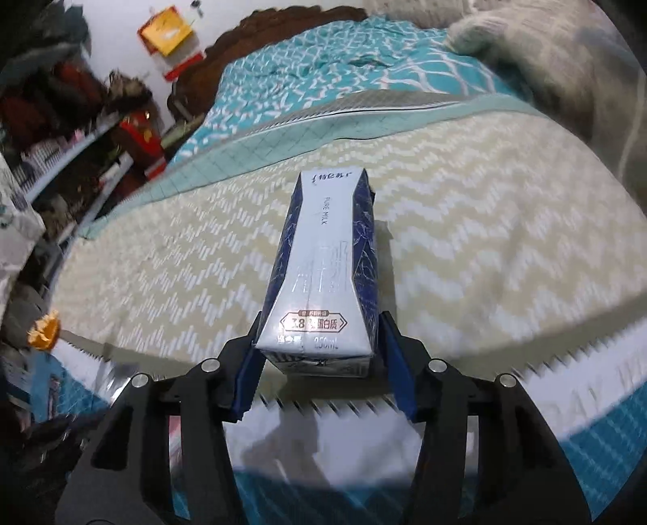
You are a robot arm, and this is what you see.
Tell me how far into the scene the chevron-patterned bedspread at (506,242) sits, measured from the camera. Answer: 134 mm
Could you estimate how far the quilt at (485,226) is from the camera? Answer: 148 mm
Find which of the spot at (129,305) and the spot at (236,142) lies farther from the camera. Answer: The spot at (236,142)
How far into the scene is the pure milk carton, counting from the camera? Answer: 103 mm
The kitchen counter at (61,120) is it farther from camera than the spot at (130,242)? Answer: Can't see any kitchen counter
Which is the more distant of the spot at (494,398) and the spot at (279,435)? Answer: The spot at (279,435)
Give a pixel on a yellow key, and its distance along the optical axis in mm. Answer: No yellow key in this image
